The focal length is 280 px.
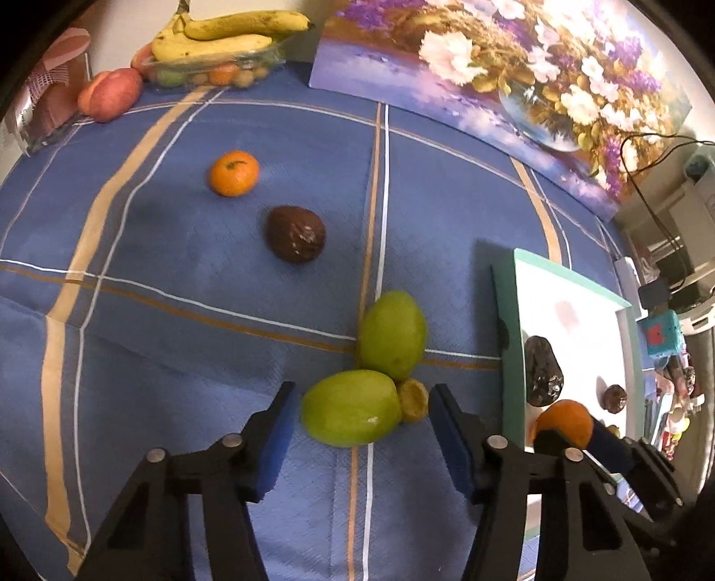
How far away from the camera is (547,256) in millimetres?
238

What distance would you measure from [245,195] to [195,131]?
10.9cm

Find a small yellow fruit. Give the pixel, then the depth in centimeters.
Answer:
[414, 398], 14.3 centimeters

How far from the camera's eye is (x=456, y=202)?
22.3 cm

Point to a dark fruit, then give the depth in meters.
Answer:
(294, 233), 0.147 meters

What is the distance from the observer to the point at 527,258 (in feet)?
0.651

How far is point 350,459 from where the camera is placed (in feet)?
0.459

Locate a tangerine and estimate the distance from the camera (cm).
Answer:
(233, 173), 15.2 cm

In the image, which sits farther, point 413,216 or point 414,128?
point 414,128

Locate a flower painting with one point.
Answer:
(491, 75)

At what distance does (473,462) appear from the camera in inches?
2.73

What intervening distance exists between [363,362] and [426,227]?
0.122 m

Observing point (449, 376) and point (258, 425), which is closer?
point (258, 425)

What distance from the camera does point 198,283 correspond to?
14.6 cm

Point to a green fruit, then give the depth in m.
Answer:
(351, 414), 0.117 m

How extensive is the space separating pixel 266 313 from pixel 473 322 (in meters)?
0.143

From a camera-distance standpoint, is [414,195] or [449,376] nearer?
[449,376]

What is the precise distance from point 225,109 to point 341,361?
0.270 m

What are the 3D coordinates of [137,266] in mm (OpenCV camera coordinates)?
(-148, -32, 135)

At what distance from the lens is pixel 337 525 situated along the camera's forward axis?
0.406 feet

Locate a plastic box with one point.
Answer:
[199, 73]

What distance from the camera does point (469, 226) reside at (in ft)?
0.714

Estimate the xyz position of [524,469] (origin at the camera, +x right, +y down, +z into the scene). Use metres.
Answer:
(0.048, 0.046, 0.061)
